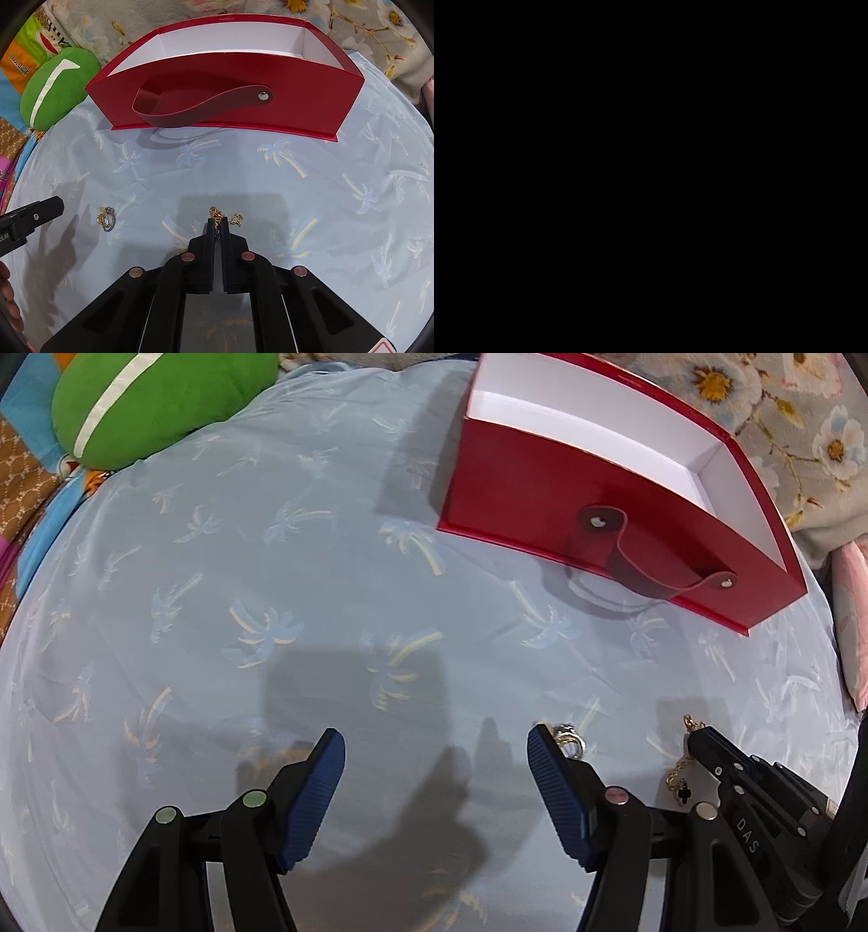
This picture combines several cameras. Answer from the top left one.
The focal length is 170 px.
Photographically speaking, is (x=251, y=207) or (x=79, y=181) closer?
(x=251, y=207)

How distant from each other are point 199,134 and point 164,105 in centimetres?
5.3

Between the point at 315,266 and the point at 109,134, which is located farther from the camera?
the point at 109,134

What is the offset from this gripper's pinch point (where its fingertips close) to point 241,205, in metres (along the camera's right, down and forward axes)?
(0.018, -0.017, 0.008)

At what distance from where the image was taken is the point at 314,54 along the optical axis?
0.628 feet

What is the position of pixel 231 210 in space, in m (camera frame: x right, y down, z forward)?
(0.011, 0.023, 0.135)

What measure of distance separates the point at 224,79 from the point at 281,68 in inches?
2.07

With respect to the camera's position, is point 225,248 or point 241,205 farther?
point 241,205

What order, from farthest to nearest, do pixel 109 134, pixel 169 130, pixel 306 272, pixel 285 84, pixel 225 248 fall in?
pixel 109 134, pixel 169 130, pixel 285 84, pixel 225 248, pixel 306 272

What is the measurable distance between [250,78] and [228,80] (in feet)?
0.065

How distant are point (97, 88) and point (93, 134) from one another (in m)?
0.111

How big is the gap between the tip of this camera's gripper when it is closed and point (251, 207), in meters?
0.031

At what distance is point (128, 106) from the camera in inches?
7.10

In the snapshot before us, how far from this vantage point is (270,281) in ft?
0.200

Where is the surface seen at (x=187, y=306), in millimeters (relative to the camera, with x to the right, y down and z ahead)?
(-22, 90, 97)

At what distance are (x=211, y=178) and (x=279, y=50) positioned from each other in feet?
1.077

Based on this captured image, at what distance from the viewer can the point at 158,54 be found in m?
0.285

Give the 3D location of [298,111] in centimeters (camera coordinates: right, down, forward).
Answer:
(8.3, -7.3, 14.8)

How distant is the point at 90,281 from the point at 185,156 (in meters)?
0.165

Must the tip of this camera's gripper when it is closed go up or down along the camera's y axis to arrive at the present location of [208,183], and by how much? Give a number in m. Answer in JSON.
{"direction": "up", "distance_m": 0.036}

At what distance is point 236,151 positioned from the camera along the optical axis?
0.167 m

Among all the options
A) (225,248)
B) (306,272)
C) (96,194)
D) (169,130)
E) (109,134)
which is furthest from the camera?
(109,134)

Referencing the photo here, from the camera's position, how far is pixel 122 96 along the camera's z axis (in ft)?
0.537

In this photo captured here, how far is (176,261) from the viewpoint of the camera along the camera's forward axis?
74mm

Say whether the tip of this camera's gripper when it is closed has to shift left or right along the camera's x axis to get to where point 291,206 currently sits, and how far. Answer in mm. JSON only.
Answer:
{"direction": "right", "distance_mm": 60}

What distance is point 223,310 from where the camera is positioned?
94mm

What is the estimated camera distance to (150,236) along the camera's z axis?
130 millimetres
